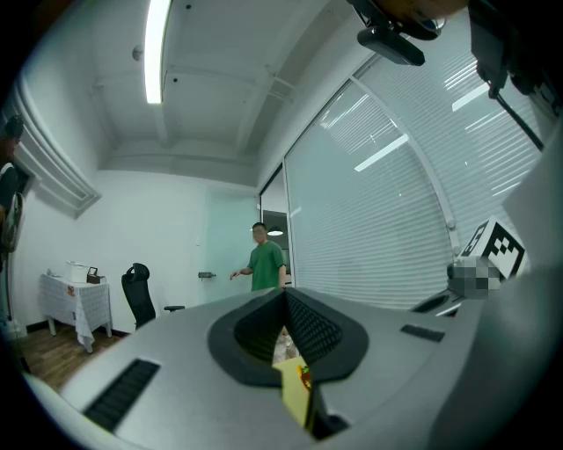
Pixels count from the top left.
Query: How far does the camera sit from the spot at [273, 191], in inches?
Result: 82.0 inches
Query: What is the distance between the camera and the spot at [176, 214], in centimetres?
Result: 147.0 centimetres
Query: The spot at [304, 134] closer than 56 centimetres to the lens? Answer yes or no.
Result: No
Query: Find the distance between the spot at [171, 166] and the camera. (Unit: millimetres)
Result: 1565 millimetres
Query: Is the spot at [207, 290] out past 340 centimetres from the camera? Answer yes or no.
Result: No
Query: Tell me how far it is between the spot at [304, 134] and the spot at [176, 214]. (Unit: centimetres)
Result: 179.1 centimetres
